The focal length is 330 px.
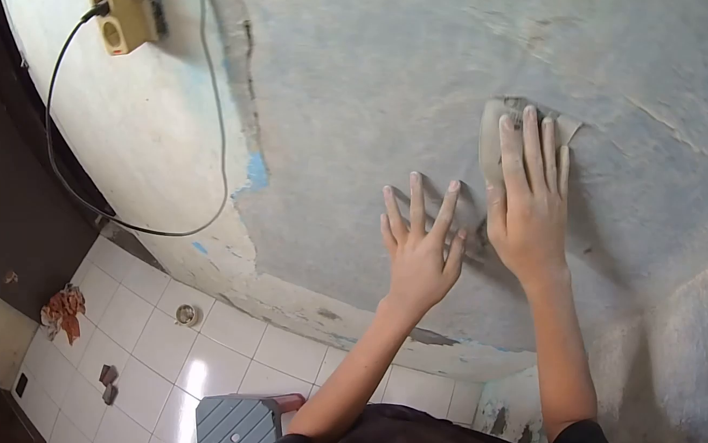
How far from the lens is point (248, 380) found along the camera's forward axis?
4.341 ft

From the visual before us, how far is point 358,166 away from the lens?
1.433 feet

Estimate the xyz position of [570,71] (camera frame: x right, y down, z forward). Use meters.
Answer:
(0.198, -0.132, 0.232)

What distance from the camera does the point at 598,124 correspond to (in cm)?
25.8

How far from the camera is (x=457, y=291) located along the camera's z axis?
2.182 ft

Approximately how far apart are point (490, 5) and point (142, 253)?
6.197 ft

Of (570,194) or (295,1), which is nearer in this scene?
(295,1)

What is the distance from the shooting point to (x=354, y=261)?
648mm

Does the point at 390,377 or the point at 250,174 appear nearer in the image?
the point at 250,174

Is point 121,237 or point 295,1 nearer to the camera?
point 295,1

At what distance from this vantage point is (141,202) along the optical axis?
85.5cm

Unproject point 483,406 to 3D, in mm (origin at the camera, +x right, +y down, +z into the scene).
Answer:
(551, 810, 1198)

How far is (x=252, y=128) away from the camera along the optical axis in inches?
16.97

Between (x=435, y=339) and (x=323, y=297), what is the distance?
1.157 ft

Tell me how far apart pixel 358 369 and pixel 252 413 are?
0.690 metres

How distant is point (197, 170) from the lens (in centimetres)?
57.0

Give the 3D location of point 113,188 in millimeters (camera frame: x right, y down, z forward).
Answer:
(-780, -89, 866)

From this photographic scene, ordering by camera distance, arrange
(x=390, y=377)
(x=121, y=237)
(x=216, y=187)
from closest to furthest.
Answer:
(x=216, y=187), (x=390, y=377), (x=121, y=237)

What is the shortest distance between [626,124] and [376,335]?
376mm

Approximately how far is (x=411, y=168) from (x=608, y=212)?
27.7cm

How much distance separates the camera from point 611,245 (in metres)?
0.387

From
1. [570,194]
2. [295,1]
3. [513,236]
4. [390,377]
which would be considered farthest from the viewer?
[390,377]

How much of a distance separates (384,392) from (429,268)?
1162mm
